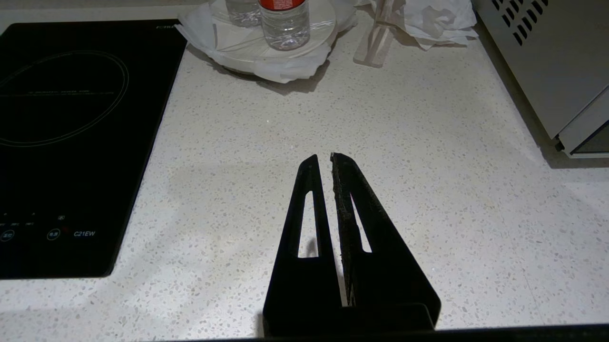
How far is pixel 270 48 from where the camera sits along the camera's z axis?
0.428m

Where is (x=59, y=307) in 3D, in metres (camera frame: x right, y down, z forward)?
(-0.222, 0.122, 0.274)

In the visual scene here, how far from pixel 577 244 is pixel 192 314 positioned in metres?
0.370

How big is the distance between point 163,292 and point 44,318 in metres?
0.103

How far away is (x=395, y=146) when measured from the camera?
14.28 inches

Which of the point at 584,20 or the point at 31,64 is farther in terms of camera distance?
the point at 31,64

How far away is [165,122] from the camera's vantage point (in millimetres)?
392

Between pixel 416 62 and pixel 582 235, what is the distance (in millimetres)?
289

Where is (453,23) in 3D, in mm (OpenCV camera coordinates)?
(223, -225, 456)

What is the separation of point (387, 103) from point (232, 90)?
0.687ft

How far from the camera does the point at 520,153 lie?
0.355 m

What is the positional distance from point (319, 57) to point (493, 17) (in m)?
0.260

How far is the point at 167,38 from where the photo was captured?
48.5 centimetres

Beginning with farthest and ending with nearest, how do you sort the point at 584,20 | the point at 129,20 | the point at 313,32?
1. the point at 129,20
2. the point at 313,32
3. the point at 584,20

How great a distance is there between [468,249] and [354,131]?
0.178m

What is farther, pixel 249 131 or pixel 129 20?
pixel 129 20

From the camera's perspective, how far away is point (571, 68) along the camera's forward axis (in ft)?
1.013

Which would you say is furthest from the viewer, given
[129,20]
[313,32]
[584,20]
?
[129,20]

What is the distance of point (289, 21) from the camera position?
1.268 ft

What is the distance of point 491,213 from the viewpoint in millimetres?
314

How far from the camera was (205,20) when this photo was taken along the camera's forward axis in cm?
44.8

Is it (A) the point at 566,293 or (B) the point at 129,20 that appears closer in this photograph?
(A) the point at 566,293

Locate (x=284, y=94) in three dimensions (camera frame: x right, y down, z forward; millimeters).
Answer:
(-28, -106, 414)
